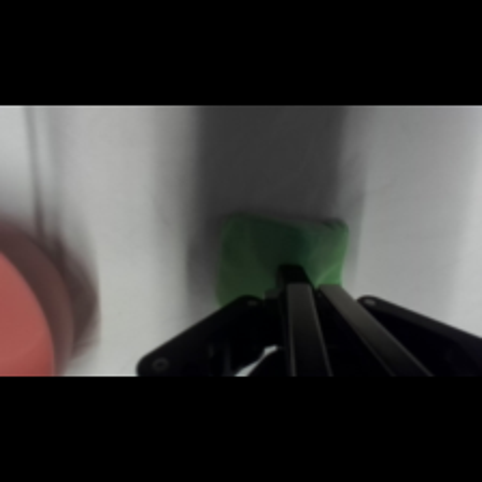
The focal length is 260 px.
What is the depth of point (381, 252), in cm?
21.1
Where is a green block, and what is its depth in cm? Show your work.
Position in the image: (252, 248)
Edge pixels: (222, 260), (343, 260)
Apparent size = 343 − 222 = 121 px
True size ≈ 8.8 cm
Depth = focal length × true size ÷ apparent size = 260 × 8.8 ÷ 121 = 18.9 cm
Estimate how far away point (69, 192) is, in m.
0.185
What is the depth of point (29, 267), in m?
0.167
